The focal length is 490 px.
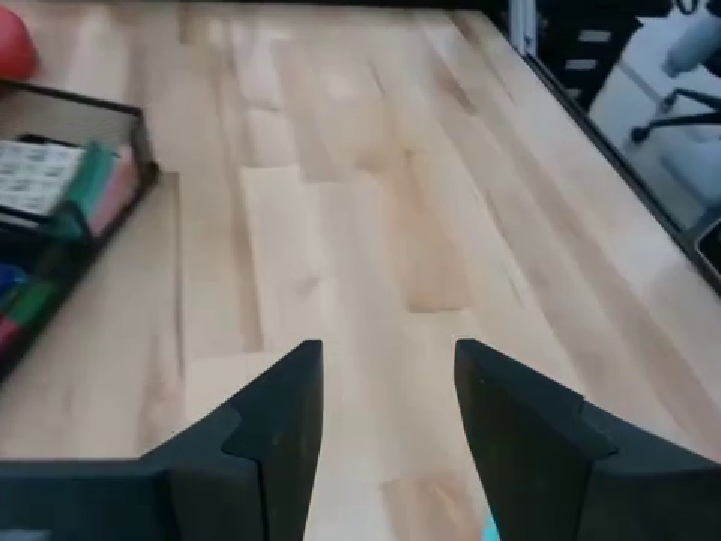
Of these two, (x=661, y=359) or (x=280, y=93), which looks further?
(x=280, y=93)

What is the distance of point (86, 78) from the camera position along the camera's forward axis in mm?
430

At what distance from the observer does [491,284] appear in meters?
0.33

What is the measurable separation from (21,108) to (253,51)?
0.824 feet

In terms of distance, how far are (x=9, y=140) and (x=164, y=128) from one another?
11.6 centimetres

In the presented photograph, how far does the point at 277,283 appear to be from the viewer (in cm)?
31.2

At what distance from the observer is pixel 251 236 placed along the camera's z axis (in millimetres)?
338

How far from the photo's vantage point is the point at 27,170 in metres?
0.30

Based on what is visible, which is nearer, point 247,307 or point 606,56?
point 247,307

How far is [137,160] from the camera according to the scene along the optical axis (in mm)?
321

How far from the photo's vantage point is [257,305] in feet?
0.97

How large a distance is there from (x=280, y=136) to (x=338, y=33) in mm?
209

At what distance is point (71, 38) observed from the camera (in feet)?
1.53

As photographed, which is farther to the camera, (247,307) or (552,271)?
(552,271)

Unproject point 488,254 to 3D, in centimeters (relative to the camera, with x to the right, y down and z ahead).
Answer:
(9.2, -1.1, 35.5)

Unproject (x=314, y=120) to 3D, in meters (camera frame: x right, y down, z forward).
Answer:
(-0.042, -0.137, 0.444)

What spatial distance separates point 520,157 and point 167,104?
0.32 m

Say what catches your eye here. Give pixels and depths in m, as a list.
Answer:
- organizer (5, 247): 0.271 m
- white dotted cube (17, 170): 0.297 m
